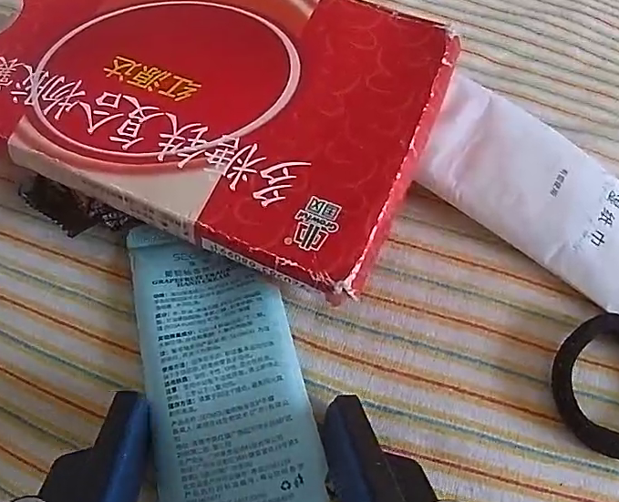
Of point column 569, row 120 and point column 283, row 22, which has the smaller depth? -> point column 283, row 22
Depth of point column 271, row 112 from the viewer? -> 13.1 cm
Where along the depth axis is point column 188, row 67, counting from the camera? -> 13.6 cm
